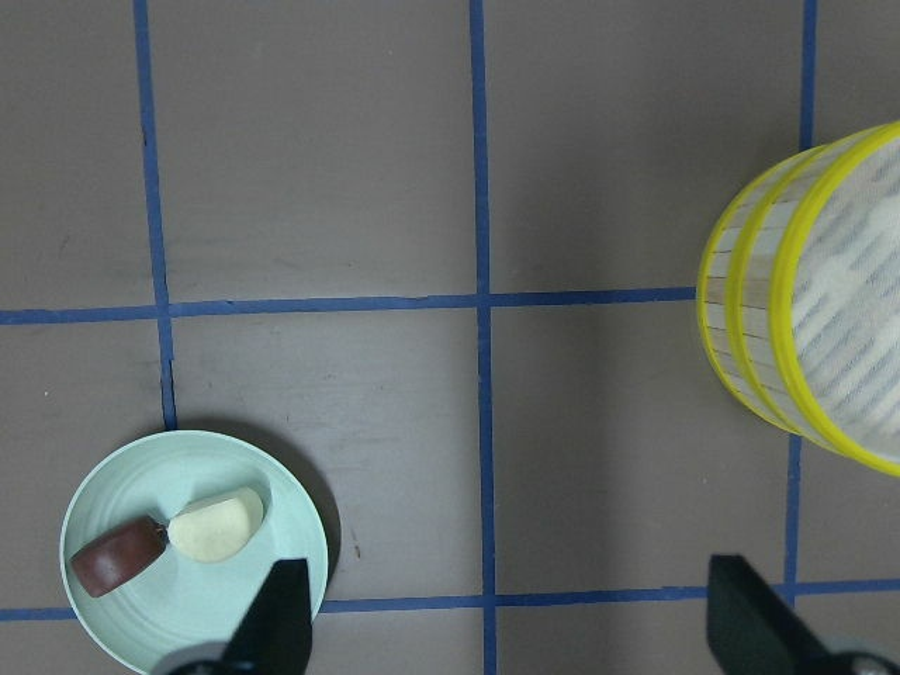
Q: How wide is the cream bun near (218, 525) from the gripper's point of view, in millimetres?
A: 44 millimetres
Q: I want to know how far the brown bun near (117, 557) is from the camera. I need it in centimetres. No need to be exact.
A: 47 centimetres
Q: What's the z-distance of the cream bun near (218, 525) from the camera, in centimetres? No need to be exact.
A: 47 centimetres
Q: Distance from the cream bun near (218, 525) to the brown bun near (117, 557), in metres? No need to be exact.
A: 0.08 metres
